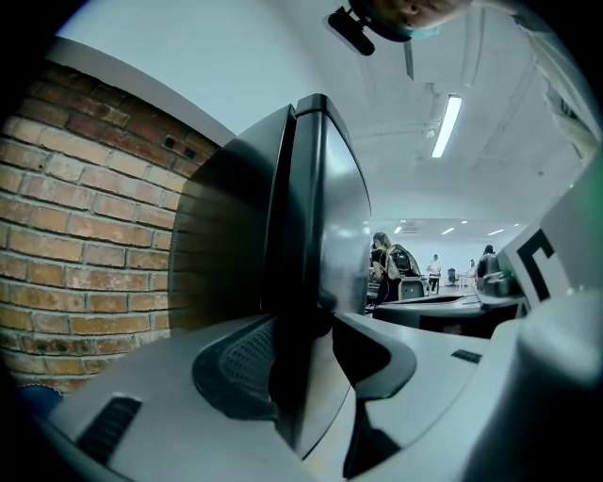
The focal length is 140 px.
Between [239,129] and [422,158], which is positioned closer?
[239,129]

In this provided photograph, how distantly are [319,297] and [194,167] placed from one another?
543 mm

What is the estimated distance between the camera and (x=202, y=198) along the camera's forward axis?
156 mm

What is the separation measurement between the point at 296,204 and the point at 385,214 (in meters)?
3.375

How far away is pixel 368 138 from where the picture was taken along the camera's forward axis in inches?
65.07

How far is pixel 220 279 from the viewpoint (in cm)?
11.9

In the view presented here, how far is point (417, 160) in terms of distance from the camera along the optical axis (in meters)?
1.975

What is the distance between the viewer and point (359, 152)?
224.8cm

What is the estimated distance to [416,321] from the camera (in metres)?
0.087

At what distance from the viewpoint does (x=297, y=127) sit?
10.4 cm

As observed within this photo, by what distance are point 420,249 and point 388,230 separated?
1.332 m

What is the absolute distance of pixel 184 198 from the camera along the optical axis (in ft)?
0.695

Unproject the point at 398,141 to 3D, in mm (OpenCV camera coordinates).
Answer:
(1502, -1603, 1739)

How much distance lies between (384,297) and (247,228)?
1628 mm

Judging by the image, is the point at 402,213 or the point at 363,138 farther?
the point at 402,213

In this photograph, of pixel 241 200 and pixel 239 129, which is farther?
pixel 239 129

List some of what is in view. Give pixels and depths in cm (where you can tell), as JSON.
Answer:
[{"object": "brick wall", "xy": [74, 235]}, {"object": "fridge door", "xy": [301, 282], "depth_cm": 8.9}]

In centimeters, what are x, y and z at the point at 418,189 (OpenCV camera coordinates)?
(246.5, -112.9, 246.2)
